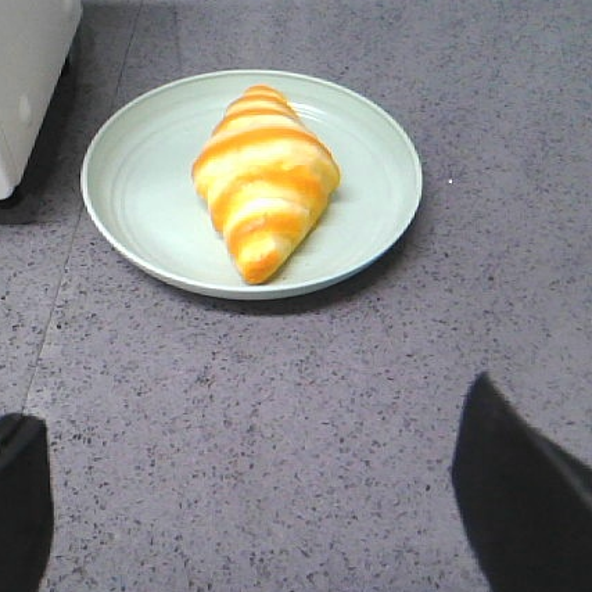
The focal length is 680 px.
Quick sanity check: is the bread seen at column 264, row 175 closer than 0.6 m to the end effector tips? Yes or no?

yes

